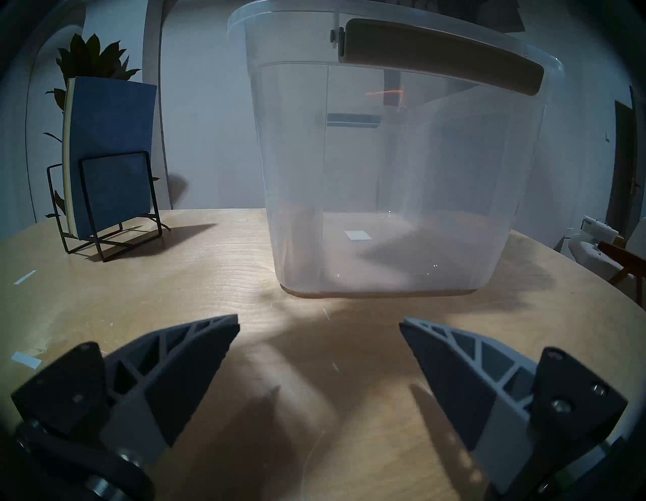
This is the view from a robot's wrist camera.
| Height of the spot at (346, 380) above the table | 0.000 metres. |
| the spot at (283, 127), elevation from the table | 0.147 metres. |
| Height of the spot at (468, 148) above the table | 0.138 metres. |
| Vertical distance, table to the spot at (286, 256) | 0.044 metres. |
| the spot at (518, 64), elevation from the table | 0.192 metres. |
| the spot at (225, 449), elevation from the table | 0.000 metres. |
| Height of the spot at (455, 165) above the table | 0.124 metres. |
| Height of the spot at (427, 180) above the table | 0.111 metres. |
